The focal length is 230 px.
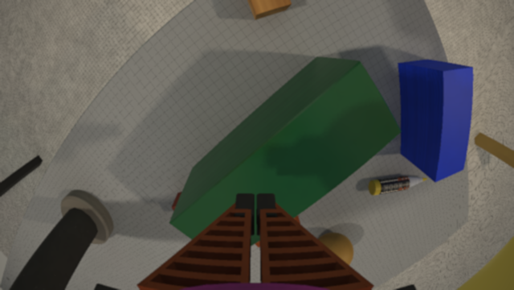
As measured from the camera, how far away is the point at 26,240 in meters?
0.308

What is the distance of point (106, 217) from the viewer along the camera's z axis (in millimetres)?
263

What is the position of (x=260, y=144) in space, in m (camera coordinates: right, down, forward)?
(0.002, 0.000, 0.140)

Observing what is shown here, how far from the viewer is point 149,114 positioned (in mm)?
221

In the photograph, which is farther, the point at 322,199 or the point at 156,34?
the point at 322,199

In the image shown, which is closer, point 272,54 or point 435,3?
point 272,54

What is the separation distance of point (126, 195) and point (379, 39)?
1.129ft

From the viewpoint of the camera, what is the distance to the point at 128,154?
23.7 centimetres

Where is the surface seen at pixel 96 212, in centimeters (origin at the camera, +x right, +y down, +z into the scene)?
(-21.3, 8.9, 24.8)

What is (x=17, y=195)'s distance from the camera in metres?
1.280

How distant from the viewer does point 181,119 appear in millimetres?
225

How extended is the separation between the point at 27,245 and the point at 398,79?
30.49 inches

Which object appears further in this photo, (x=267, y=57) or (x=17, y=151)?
(x=17, y=151)

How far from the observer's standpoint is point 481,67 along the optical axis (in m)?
1.016

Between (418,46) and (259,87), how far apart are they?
0.616 feet

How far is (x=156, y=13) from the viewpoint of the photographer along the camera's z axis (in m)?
0.901

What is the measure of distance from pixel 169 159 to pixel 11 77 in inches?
72.12
